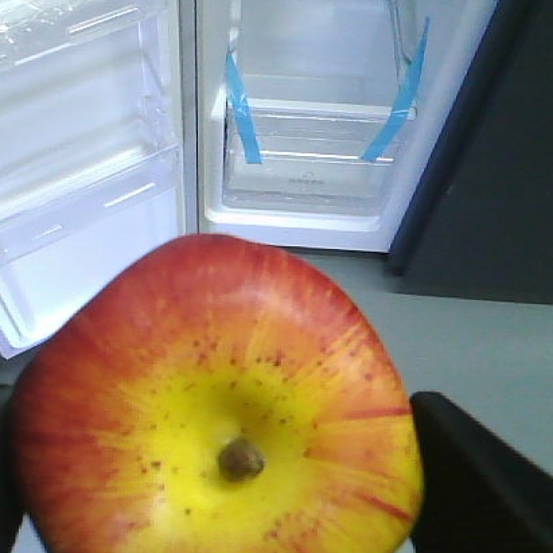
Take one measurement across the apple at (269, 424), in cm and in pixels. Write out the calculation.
Physical size ≈ 6.0 cm
Opposite edges: (12, 424), (412, 424)
Size in the image = 412 - 12 = 400 px
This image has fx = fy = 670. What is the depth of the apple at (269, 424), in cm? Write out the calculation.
Depth = focal length * physical size / size in the image = 670 * 6.0 / 400 = 10.1 cm
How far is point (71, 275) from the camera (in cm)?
103.1
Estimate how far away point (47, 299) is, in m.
1.050
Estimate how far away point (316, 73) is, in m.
1.389
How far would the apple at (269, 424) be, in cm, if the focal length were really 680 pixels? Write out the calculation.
Depth = focal length * physical size / size in the image = 680 * 6.0 / 400 = 10.2 cm
